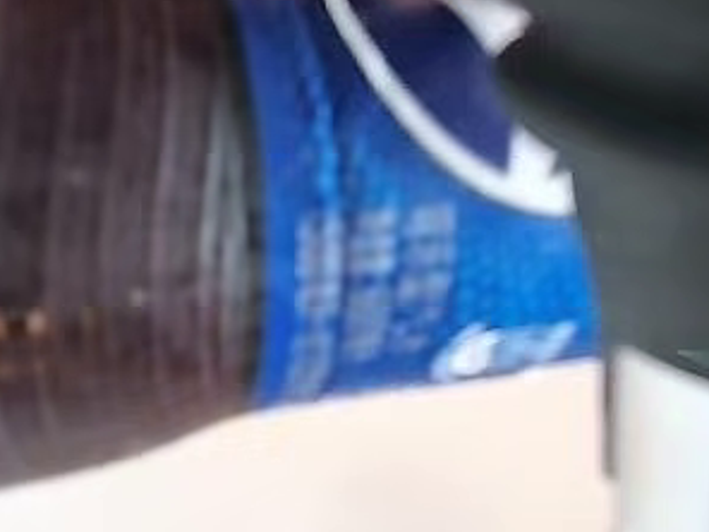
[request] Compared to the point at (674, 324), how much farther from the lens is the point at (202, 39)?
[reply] ~2.7 centimeters
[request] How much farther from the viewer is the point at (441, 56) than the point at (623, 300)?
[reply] ~3.0 centimeters
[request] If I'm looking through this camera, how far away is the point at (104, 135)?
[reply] ~9.1 centimeters
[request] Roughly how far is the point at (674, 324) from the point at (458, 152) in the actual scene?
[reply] ~4.1 centimeters
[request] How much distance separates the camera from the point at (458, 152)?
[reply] ~10.4 centimeters
